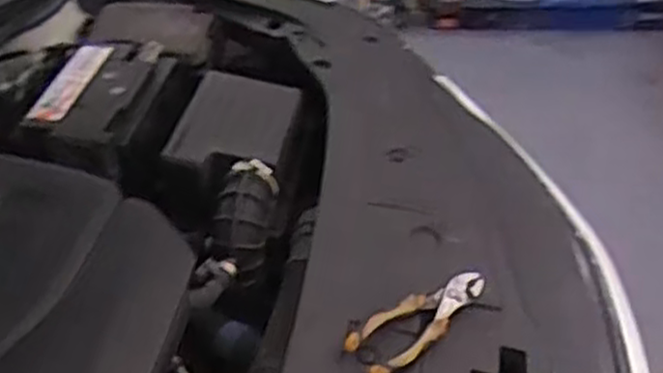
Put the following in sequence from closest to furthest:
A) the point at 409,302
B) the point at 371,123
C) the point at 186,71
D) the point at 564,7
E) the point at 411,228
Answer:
1. the point at 409,302
2. the point at 411,228
3. the point at 371,123
4. the point at 186,71
5. the point at 564,7

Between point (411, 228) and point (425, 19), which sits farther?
point (425, 19)

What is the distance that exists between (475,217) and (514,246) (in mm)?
86

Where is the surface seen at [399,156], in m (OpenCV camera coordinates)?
(0.094, -0.042, 1.085)

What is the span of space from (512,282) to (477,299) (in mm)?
66

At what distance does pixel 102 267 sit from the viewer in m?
0.889

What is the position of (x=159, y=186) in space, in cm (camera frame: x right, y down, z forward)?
(-23.6, 0.1, 105.1)

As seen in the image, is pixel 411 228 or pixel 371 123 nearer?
pixel 411 228

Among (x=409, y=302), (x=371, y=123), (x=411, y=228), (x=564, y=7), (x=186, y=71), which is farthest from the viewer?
(x=564, y=7)

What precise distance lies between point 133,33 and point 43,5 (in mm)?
159

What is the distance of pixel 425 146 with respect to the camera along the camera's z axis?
43.36 inches

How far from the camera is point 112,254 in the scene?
2.943 ft

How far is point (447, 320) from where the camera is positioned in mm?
854

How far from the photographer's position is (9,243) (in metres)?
0.844

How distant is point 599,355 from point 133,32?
925mm

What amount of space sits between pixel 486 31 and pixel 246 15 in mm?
1627

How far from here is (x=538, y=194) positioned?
1.098 metres

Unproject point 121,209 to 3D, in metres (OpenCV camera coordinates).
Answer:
(-0.249, 0.027, 0.901)

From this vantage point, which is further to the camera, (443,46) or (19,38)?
(443,46)

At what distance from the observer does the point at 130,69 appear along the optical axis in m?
1.171

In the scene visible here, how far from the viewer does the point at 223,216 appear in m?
0.995

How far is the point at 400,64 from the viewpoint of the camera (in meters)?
1.281

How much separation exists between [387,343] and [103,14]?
832mm
